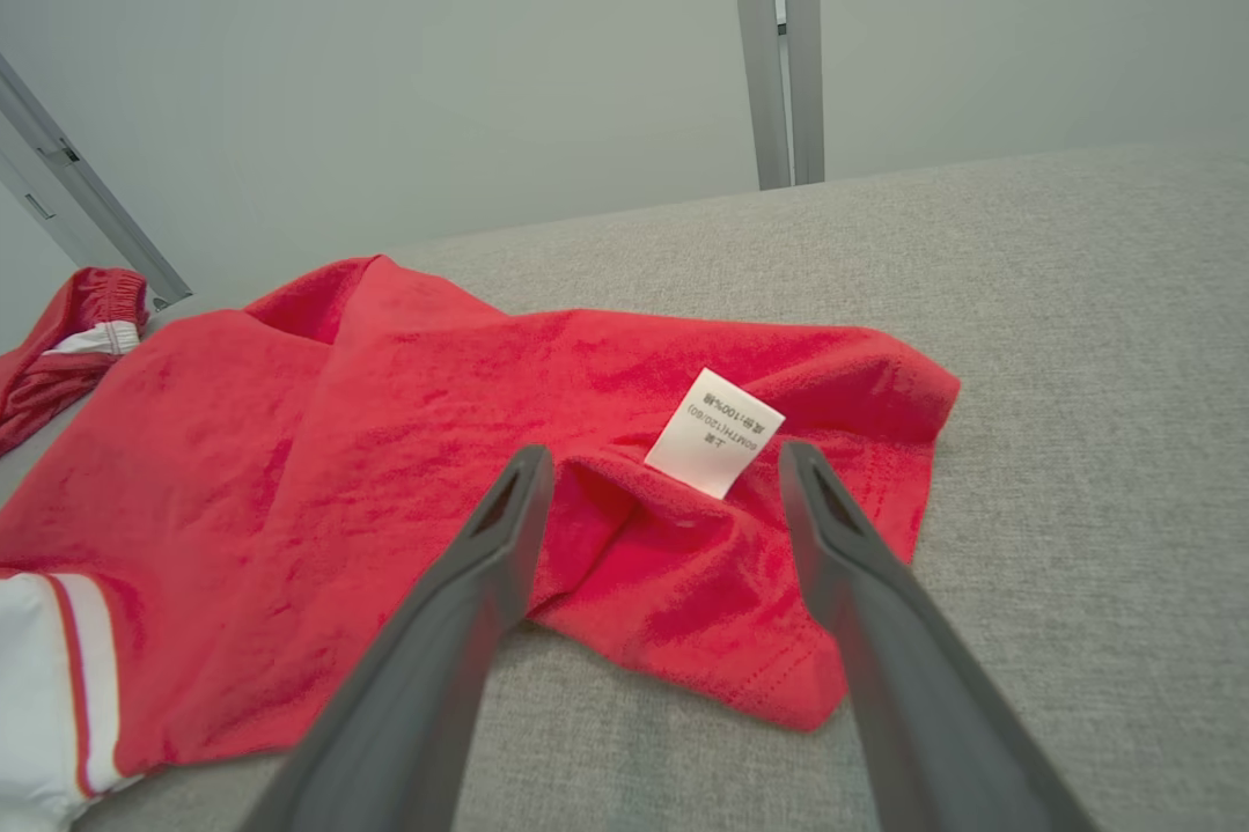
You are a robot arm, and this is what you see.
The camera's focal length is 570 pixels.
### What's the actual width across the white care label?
1 in

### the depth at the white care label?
6 in

